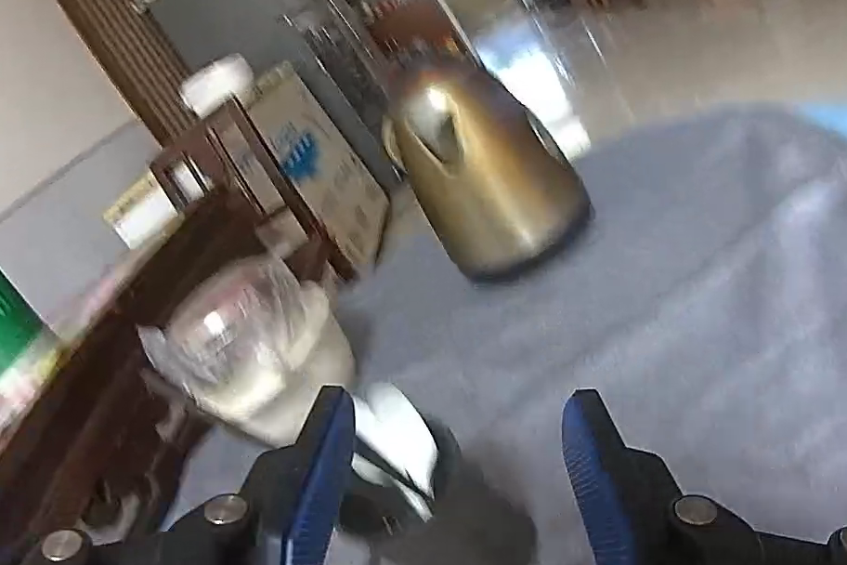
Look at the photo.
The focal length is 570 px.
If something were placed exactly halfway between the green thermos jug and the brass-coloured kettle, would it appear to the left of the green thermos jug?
No
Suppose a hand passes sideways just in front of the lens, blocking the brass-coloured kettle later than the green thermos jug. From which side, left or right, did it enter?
Left
